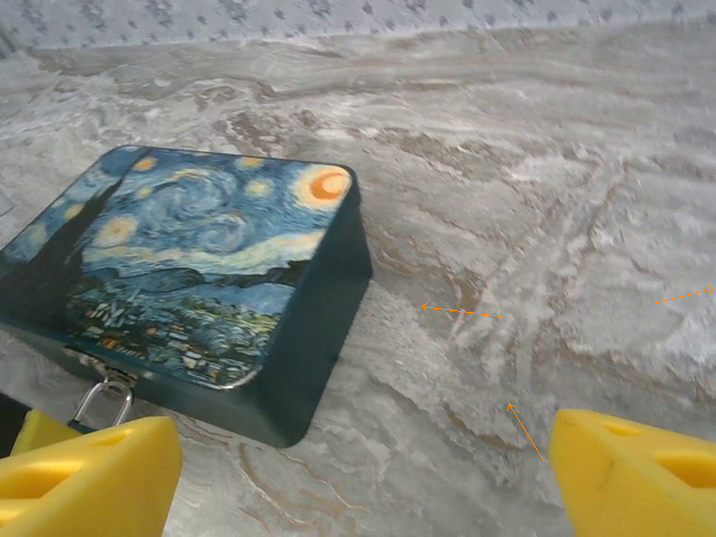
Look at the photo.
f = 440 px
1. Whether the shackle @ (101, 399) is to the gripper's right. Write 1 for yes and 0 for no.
0
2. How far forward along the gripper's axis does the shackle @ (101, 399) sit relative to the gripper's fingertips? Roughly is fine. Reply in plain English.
Roughly 12 centimeters.
